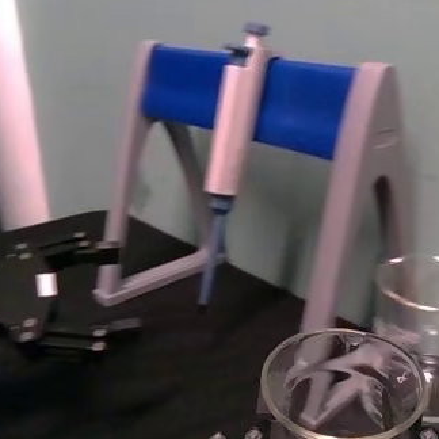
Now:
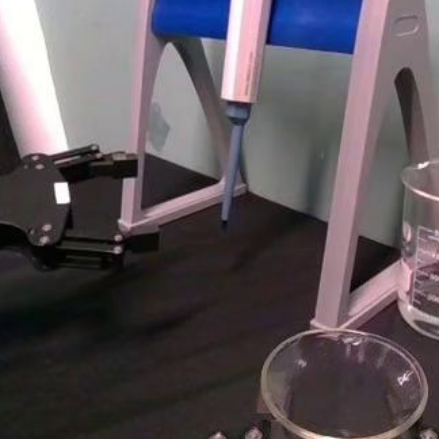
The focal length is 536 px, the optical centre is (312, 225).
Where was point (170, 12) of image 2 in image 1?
[160, 98]
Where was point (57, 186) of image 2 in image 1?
[42, 277]
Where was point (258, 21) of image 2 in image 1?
[245, 121]
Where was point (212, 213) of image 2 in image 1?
[190, 284]
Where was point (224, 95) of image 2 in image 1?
[209, 186]
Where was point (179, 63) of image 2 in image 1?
[165, 136]
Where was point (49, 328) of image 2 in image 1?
[21, 410]
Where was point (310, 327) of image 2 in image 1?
hidden
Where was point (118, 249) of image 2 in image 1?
[100, 346]
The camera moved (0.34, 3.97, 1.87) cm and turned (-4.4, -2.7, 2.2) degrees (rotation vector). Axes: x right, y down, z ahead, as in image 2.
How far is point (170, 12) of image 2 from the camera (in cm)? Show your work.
In image 1: (160, 98)
Lens distortion: small
With the camera's turn undone = (160, 98) rotated by (4.4, 2.7, -2.2) degrees = (179, 61)
Parallax in y = 61 − 12 = 49 px
Pixels from centre = 61 − 225 = -164 px
Depth = (focal length × move down − pixels from centre × move ahead) / parallax = (536 × 3.97 − (-164) × 1.87) / 49 = (2127.92 − (-306.68)) / 49 = 2434.6 / 49 = 49.7 cm
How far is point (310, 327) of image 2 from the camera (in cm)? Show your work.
In image 1: hidden, so can't triangulate
Estimated depth ≈ 41.1 cm
